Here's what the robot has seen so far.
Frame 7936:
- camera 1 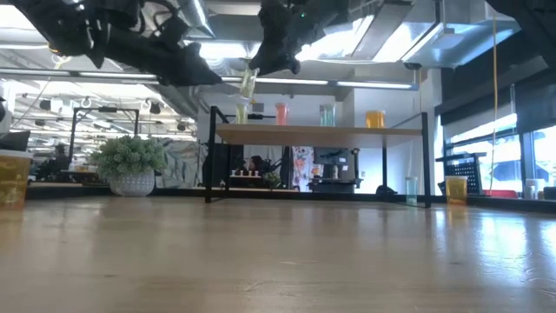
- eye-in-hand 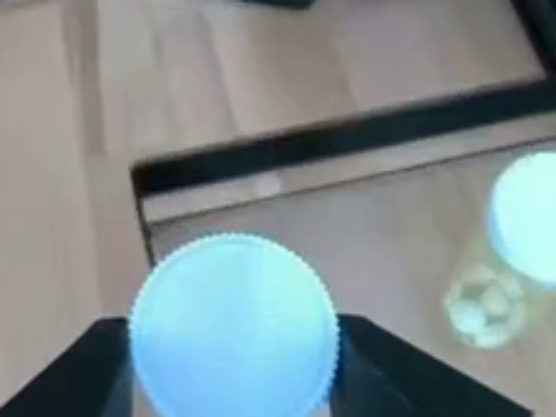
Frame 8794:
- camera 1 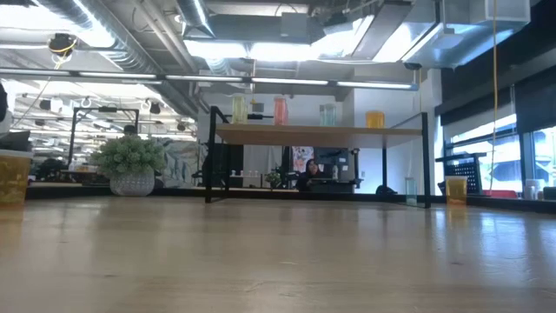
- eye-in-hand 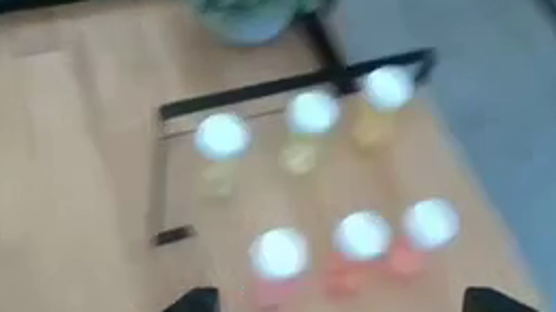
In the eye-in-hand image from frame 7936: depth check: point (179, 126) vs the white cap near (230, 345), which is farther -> That would be point (179, 126).
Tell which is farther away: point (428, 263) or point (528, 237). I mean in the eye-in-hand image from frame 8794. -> It would be point (528, 237).
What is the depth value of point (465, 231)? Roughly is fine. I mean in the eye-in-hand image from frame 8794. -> 18 inches or so.
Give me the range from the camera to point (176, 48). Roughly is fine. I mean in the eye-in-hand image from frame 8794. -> Point (176, 48) sits about 28 inches away.
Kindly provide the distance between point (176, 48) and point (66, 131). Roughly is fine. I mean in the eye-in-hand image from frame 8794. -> roughly 6 inches
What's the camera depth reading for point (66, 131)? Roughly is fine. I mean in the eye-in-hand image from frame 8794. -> Close to 25 inches.
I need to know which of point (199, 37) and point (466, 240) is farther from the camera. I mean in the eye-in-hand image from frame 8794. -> The farther one is point (199, 37).
